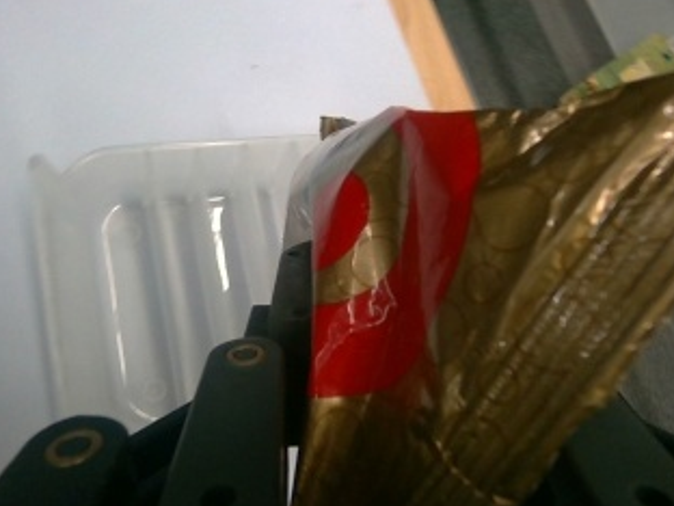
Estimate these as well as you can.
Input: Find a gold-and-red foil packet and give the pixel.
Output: x=474, y=308
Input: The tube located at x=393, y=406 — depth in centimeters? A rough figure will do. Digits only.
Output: not in frame
